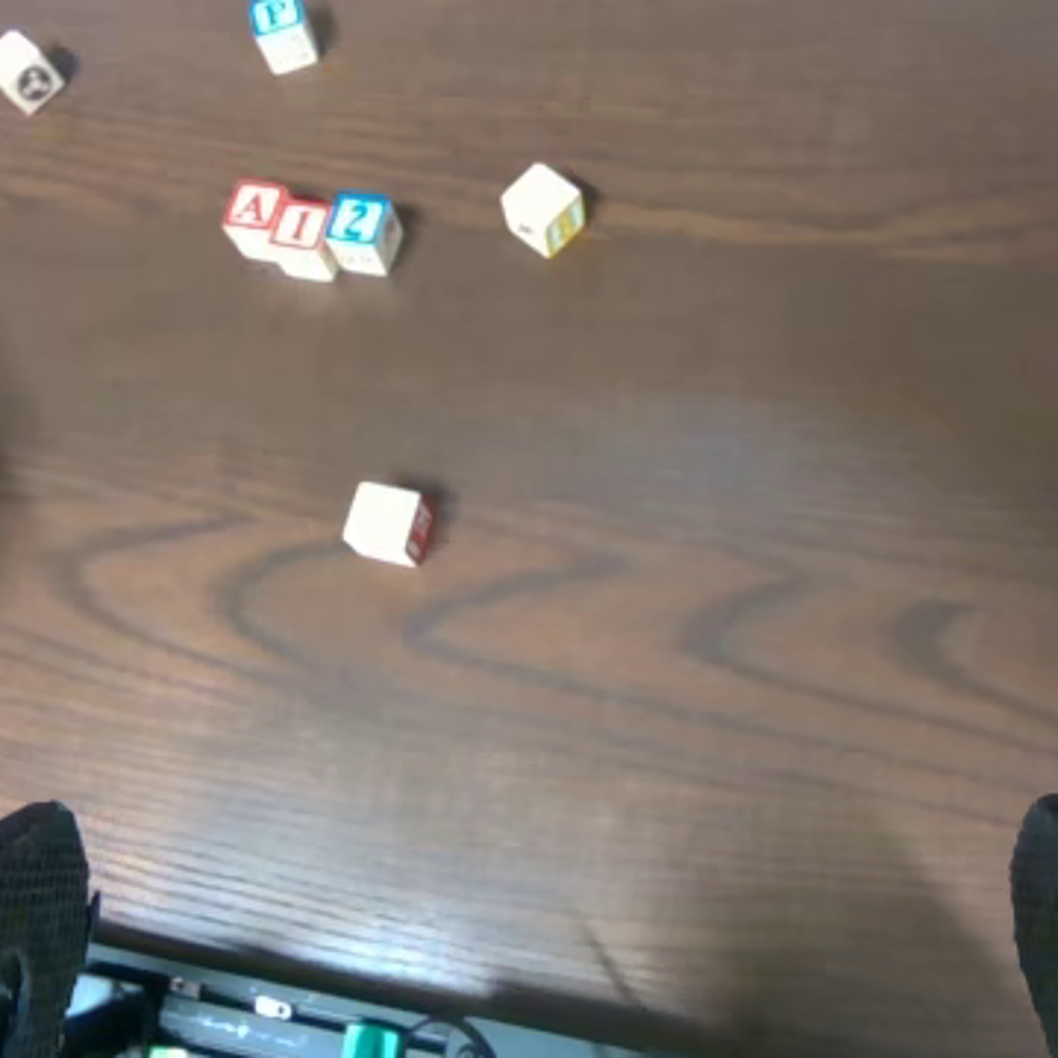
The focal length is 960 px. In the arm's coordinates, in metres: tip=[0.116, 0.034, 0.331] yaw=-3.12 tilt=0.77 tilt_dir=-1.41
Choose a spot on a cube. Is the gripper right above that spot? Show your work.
Cube: at (539, 201)
Where the gripper would land: (647, 861)
Offset right in the picture ≈ -0.043 m
Offset up in the picture ≈ 0.322 m
Picture right, in the arm's axes = (cos(yaw), sin(yaw)) = (cos(-3.12), sin(-3.12)) = (-1.000, -0.022)
Picture up, in the arm's axes = (-sin(yaw), cos(yaw)) = (0.022, -1.000)
Move = offset right × picture right + offset up × picture up = -0.043 × (-1.000, -0.022) + 0.322 × (0.022, -1.000) = (0.050, -0.321) m
Target = tip + move = (0.116, 0.034) + (0.050, -0.321) = (0.166, -0.287) m
Distance to move = √(0.050² + (-0.321)²) = 0.325 m
Lined up (within 0.02 m)? 0.325 ≥ 0.02, so no
